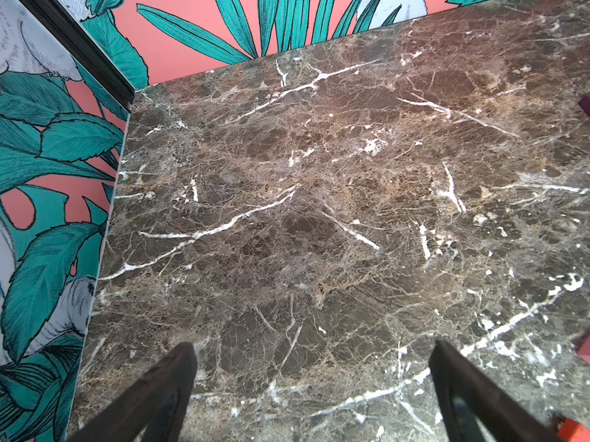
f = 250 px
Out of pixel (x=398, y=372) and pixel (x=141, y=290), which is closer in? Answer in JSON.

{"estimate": "pixel (x=398, y=372)"}

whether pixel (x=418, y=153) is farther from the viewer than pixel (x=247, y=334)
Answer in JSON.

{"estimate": true}

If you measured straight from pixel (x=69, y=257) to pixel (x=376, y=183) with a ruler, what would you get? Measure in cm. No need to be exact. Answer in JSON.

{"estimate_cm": 44}

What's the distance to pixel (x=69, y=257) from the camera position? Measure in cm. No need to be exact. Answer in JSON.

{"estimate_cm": 37}

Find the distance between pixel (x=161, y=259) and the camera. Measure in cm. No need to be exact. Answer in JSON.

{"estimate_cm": 34}

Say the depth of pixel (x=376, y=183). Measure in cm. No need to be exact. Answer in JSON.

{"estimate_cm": 32}

